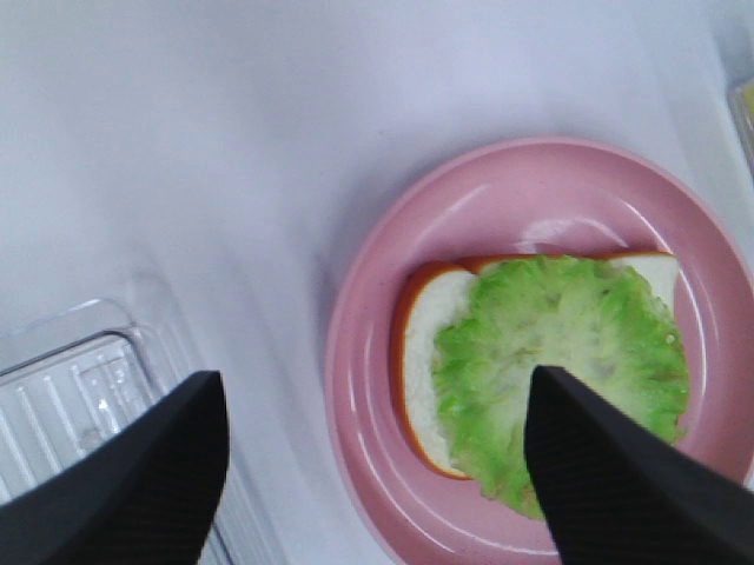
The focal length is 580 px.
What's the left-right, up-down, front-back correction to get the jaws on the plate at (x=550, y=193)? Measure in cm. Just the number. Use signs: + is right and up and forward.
(8.5, 0.3, 16.4)
